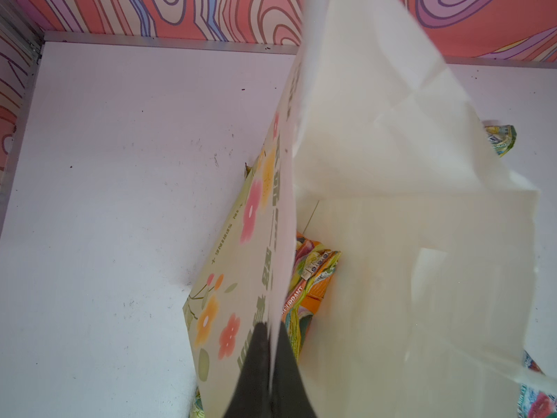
Question: How far is the spot at pixel (488, 33) from where the picture was taken in cm?
Answer: 48.1

Question: Please compare the spot at pixel (485, 48) and the spot at pixel (45, 94) and say which is nearer to the camera.
Answer: spot at pixel (45, 94)

Question: I'm trying to figure out if the spot at pixel (139, 97) or the spot at pixel (133, 255) is closer to the camera. Which?
Answer: spot at pixel (133, 255)

Question: Compute the depth of the spot at pixel (69, 163) in camera coordinates. [cm]
Answer: 35.0

Question: is the camera less than 13 cm away from the spot at pixel (90, 359)
Yes or no?
Answer: no

Question: How far are the spot at pixel (90, 359) and the spot at pixel (69, 163) from each other in cm?
Answer: 27.4

